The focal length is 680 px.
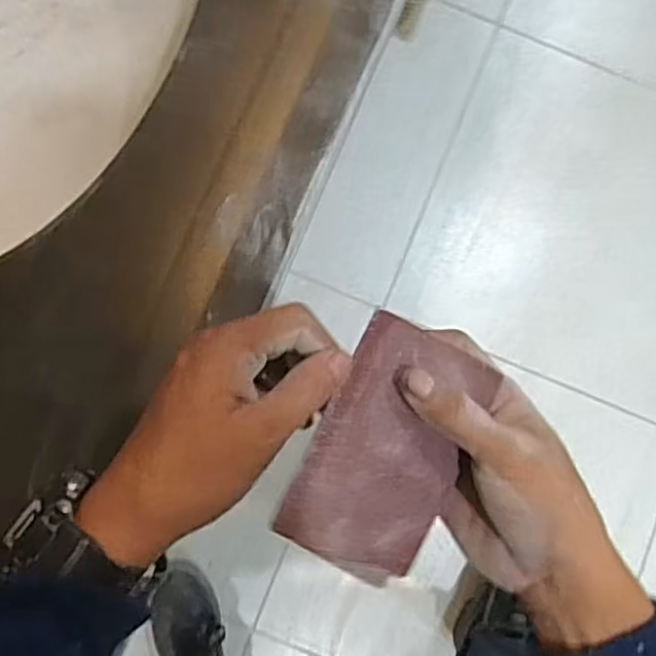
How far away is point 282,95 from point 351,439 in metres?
0.237

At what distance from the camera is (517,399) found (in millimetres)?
359

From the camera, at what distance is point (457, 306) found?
1.283 metres

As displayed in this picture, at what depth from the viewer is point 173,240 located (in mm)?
438

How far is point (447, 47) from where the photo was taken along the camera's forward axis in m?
1.320

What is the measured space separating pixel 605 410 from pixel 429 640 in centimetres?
52.7

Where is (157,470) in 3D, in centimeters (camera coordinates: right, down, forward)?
(-7.3, 6.1, 29.3)

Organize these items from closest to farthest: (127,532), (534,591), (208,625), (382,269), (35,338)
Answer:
(127,532) < (534,591) < (35,338) < (208,625) < (382,269)

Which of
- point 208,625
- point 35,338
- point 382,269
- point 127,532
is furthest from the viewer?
point 382,269

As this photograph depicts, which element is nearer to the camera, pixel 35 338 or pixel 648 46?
pixel 35 338

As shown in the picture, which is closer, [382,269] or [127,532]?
[127,532]

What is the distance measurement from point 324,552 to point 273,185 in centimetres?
22.9

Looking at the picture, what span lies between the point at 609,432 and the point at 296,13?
3.486 ft

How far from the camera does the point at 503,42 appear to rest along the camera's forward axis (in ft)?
4.353

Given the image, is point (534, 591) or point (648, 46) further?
point (648, 46)

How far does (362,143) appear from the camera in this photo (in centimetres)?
126.6

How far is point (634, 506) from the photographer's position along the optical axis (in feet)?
4.171

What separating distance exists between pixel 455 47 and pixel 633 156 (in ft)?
1.323

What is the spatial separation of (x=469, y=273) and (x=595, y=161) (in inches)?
13.25

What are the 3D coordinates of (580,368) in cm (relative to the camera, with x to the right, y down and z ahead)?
(47.3, 7.6, 127.9)

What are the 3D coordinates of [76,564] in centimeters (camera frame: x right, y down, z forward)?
(-10.5, 9.9, 28.5)

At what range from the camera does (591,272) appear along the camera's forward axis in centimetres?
129.6

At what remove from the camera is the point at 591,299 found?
1.286 metres
